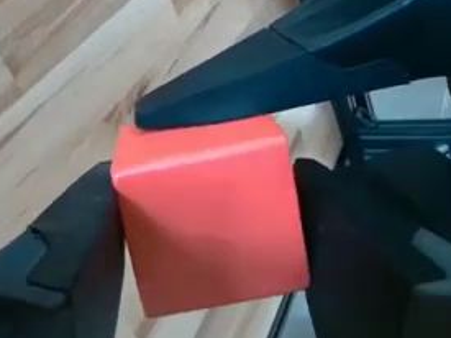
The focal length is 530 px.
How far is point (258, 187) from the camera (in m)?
0.089
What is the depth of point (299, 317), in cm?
49.2
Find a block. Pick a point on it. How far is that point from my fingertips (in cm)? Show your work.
Where the fingertips would meet: pixel (210, 189), depth ~ 11.0 cm
Block: pixel (202, 176), depth ~ 8.8 cm
Ahead = object depth - fingertip depth = 8.8 - 11.0 = -2.2 cm
Right of the fingertips ~ -0.3 cm
Down from the fingertips ~ -0.6 cm
Straight-line distance = sqrt(ahead**2 + right**2 + down**2) = sqrt((-2.2)**2 + (-0.3)**2 + (-0.6)**2) = 2.3 cm
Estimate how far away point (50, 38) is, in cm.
28.2
